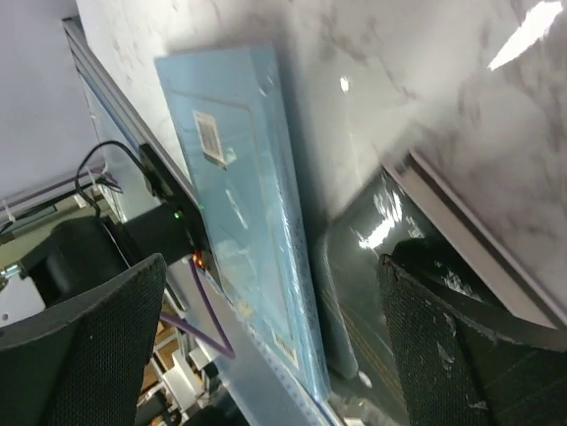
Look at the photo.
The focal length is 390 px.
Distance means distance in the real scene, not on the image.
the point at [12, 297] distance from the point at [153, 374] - 817 mm
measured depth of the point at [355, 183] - 178 mm
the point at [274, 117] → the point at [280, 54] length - 31 mm
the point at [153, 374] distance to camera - 1050 mm
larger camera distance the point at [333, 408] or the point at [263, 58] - The point at [333, 408]
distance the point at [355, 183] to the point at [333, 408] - 200 mm
